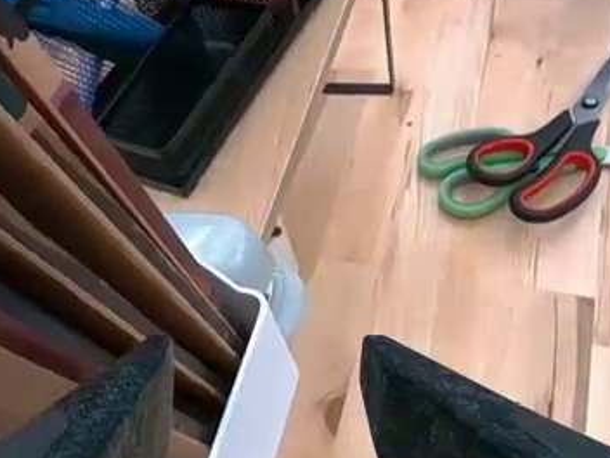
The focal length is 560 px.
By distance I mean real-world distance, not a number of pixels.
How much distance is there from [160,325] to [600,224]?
0.350 meters

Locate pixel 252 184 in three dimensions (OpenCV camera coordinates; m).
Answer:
(-0.027, -0.022, 0.278)

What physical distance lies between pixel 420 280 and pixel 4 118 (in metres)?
0.349

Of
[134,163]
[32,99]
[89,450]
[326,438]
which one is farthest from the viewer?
[326,438]

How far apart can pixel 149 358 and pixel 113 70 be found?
0.840 feet

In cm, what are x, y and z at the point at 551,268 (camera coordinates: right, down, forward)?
(15.7, 2.6, 38.7)

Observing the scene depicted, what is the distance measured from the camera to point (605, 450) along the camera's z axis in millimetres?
68

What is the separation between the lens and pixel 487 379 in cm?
35.2

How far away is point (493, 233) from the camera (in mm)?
408

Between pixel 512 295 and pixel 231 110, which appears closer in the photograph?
pixel 231 110

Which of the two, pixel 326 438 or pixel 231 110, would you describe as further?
pixel 326 438

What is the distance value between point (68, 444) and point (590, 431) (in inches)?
13.27

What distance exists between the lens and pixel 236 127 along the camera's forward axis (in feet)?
0.986

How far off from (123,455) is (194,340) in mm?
80

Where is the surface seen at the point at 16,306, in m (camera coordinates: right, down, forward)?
(-0.045, 0.012, 0.082)

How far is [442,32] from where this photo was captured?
1.739ft

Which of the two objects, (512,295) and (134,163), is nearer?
(134,163)

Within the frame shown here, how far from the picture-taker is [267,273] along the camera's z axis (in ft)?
0.686

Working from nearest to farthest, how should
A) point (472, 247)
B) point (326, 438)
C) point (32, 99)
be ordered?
point (32, 99)
point (326, 438)
point (472, 247)

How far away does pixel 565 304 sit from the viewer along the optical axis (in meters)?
0.371

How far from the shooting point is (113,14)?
0.930ft

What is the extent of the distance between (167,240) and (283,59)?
0.224 meters

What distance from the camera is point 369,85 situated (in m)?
0.507
